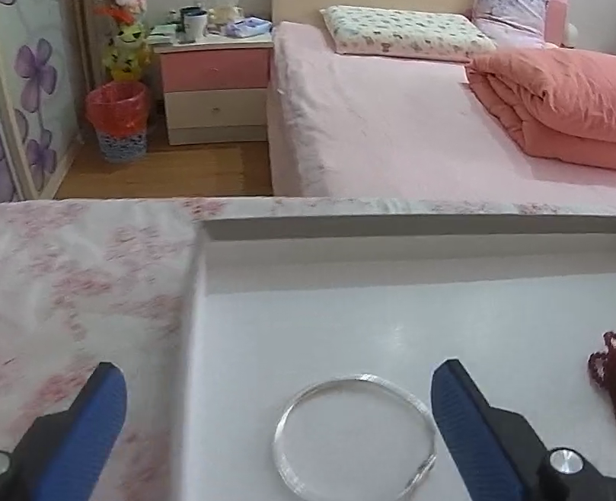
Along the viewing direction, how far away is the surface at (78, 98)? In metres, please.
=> 1.873
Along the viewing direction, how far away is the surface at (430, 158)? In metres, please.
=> 1.053
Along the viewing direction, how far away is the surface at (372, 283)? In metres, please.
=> 0.274
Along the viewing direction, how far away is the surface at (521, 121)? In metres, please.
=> 1.174
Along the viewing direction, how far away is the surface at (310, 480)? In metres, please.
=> 0.179
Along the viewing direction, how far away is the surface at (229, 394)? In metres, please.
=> 0.211
